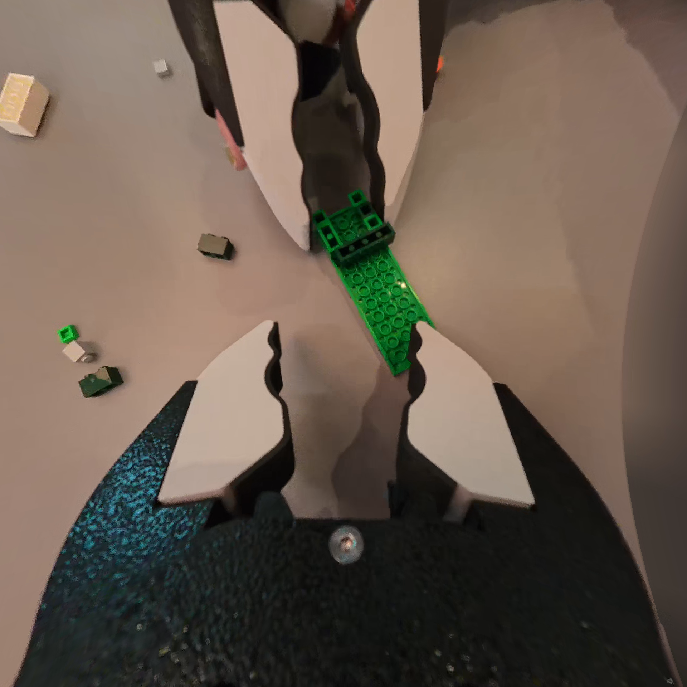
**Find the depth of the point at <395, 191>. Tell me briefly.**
0.144 m.

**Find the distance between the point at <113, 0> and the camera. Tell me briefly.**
The point at <113, 0> sits about 0.195 m away.

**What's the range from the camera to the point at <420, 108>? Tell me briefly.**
Roughly 0.127 m.

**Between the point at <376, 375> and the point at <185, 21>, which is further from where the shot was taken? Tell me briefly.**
It's the point at <376, 375>.

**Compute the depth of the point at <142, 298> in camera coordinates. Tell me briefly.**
About 0.167 m from the camera.

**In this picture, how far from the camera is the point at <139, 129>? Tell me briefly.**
It's roughly 0.182 m from the lens.

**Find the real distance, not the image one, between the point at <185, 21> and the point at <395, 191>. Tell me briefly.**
My estimate is 0.098 m.

